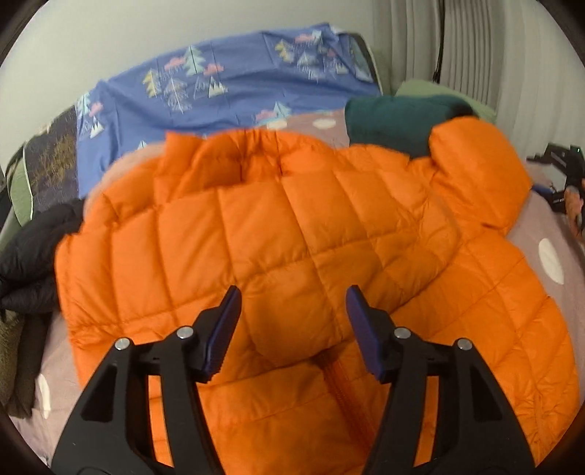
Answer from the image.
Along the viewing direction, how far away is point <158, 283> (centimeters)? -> 15.1
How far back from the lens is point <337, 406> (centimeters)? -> 10.8
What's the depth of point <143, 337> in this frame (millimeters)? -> 136
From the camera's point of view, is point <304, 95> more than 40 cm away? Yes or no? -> Yes.
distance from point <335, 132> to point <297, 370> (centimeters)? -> 57.3
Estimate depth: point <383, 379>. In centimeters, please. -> 6.2
